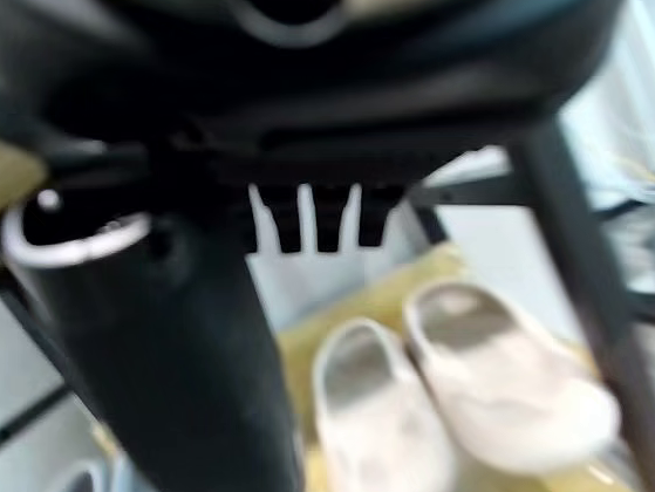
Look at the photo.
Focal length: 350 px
Guess how far pixel column 643, row 404 is from the lens. (in mm)
216 millimetres

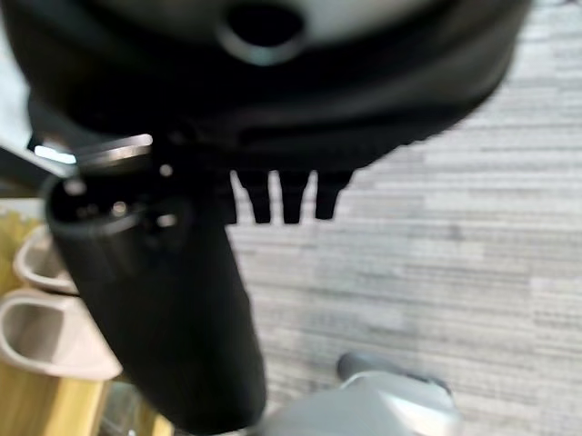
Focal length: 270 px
Guess how far pixel column 75, row 20 is from the lens. (in mm)
41 millimetres

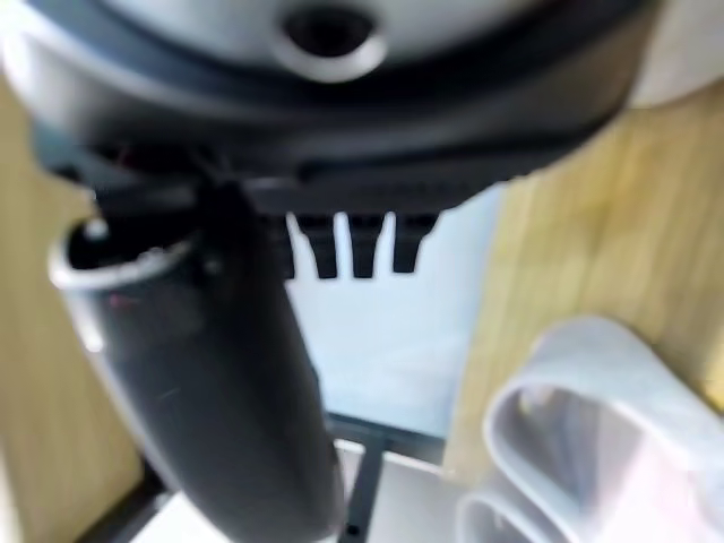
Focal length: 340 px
Guess how far pixel column 500, row 74 is from the lens. (in mm)
46 millimetres

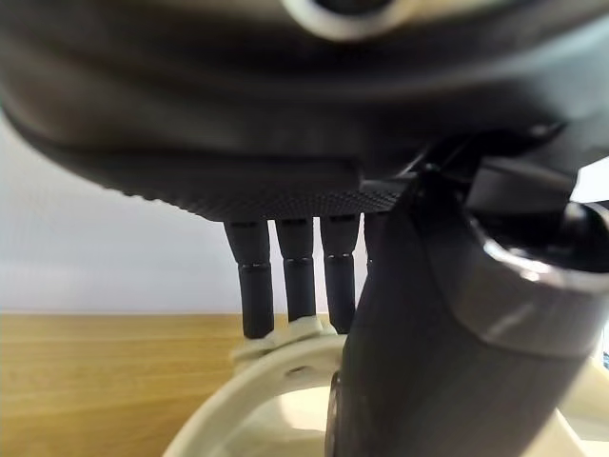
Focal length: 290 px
Guess how far pixel column 333, row 268 is from the lens. (in mm)
143 millimetres

